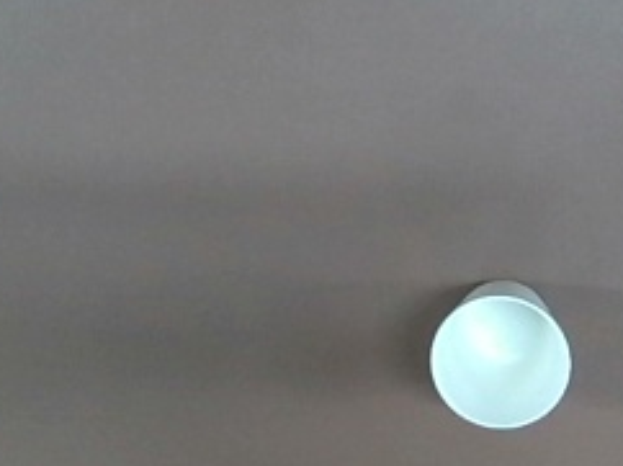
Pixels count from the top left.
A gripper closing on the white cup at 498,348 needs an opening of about 9 centimeters.
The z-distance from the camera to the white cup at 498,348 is 61 centimeters.
